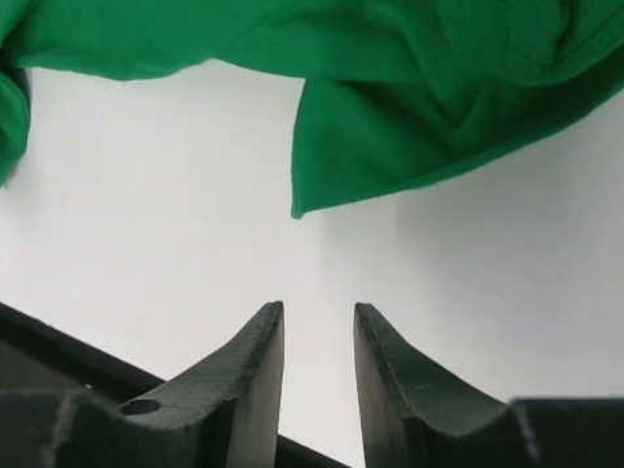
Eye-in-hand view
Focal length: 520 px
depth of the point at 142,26 25.1 cm.
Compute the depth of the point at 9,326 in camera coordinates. Close to 38.9 cm.
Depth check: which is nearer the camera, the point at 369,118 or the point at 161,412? the point at 161,412
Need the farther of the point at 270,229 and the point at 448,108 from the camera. The point at 270,229 sits farther back.
